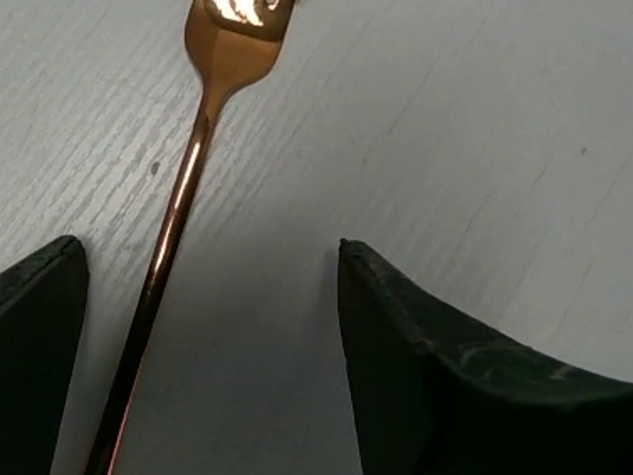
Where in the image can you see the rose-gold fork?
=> (x=242, y=5)
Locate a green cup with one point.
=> green cup not visible
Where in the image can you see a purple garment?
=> purple garment not found
